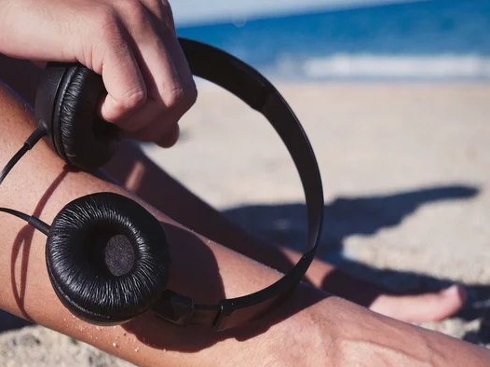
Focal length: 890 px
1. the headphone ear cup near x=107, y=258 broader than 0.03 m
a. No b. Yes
b
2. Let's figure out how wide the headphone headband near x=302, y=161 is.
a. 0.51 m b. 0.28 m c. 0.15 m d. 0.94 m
c
